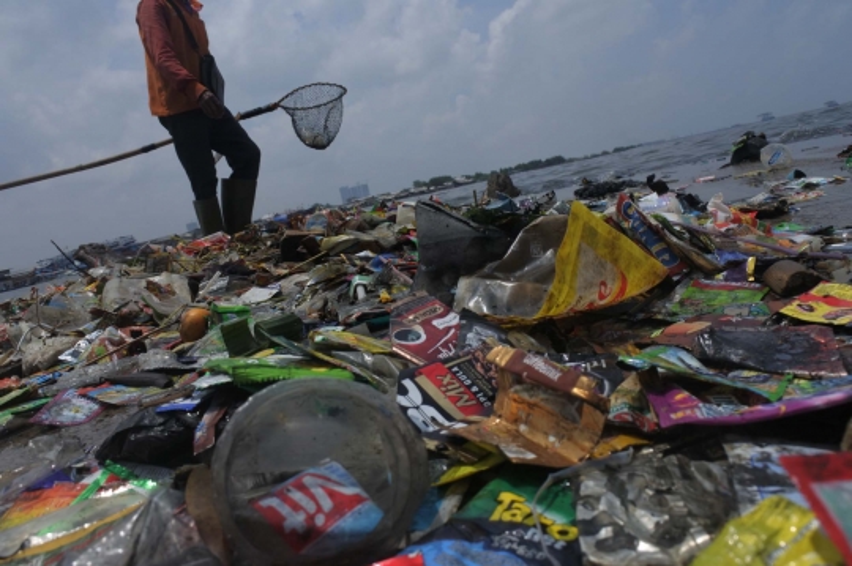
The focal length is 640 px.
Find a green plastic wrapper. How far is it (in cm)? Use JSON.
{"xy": [273, 369], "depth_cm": 44.0}
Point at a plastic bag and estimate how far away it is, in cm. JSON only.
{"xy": [562, 271], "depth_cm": 53.0}
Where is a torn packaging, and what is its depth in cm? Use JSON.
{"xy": [538, 424], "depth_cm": 37.5}
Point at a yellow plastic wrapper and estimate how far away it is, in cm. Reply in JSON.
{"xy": [597, 267], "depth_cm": 54.3}
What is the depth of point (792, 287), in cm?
57.8
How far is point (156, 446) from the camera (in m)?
0.440
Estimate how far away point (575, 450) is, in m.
0.356
